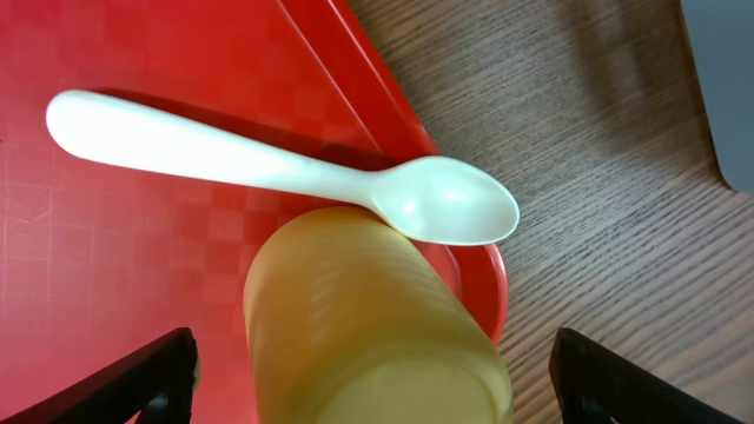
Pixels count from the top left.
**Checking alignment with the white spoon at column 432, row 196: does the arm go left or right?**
Easy: right.

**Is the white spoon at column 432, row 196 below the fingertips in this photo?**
No.

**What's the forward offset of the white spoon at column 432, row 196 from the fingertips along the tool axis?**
Around 6.4 centimetres forward.

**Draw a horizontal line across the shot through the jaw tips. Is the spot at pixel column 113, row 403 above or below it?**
The spot at pixel column 113, row 403 appears below the jaw tips in the shot.

